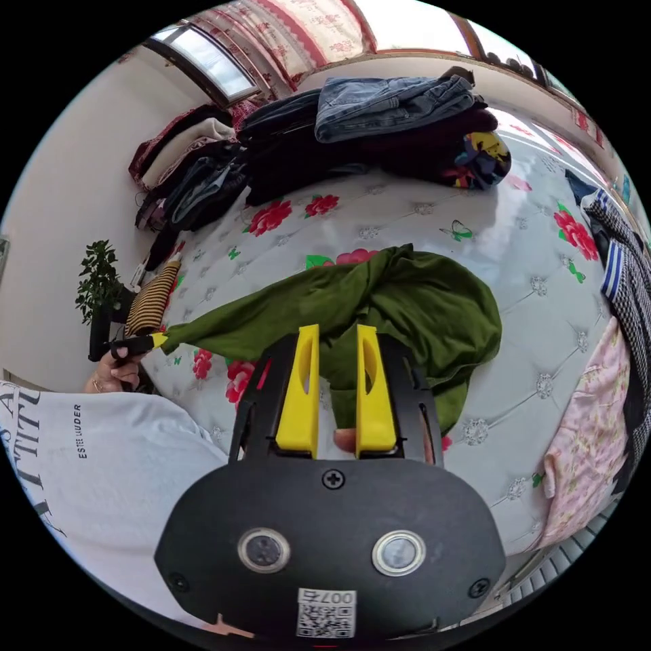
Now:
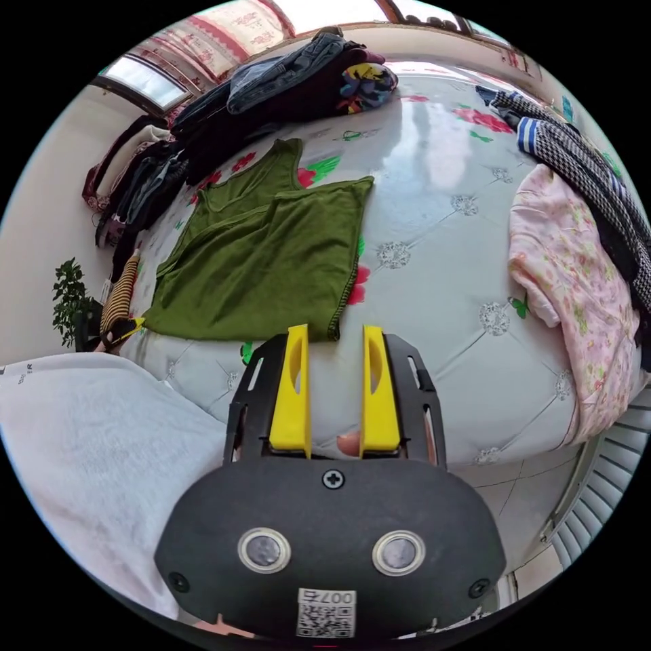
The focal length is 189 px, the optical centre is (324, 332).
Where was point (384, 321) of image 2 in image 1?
hidden
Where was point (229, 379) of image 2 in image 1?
hidden
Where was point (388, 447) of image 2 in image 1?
on the gripper
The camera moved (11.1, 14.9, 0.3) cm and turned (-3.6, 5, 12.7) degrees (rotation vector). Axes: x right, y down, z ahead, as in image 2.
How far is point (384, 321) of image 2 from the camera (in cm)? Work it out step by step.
Match in image 1: hidden, so can't triangulate
Estimated depth ≈ 17.7 cm
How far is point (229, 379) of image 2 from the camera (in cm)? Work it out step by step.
Match in image 1: hidden, so can't triangulate
Estimated depth ≈ 23.5 cm
